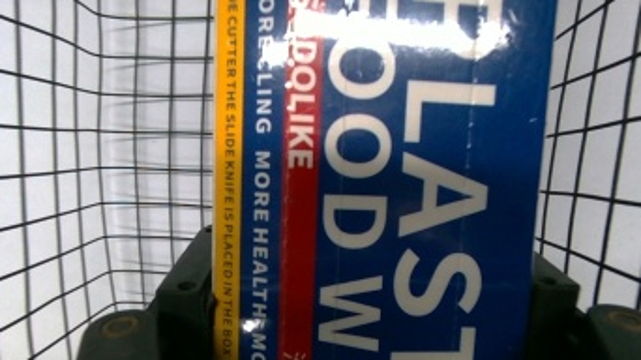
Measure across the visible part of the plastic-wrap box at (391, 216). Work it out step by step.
Physical size ≈ 4.5 cm
Edge pixels: (216, 215), (534, 217)
Apparent size = sqrt((534 - 216)^2 + (217 - 215)^2) = 318 px
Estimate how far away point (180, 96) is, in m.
0.146
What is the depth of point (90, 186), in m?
0.159
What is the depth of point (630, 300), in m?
0.131
